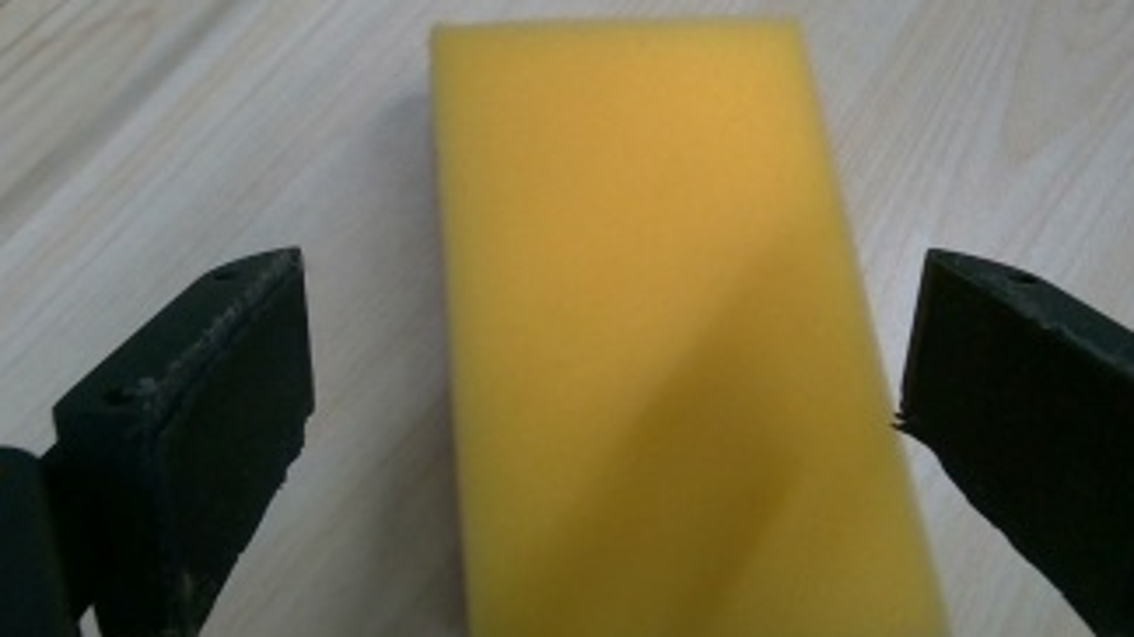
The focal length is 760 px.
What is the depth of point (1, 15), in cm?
15.5
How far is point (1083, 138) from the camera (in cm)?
17.9
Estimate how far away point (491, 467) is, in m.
0.112
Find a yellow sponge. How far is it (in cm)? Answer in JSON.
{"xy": [677, 327], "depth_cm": 12.1}
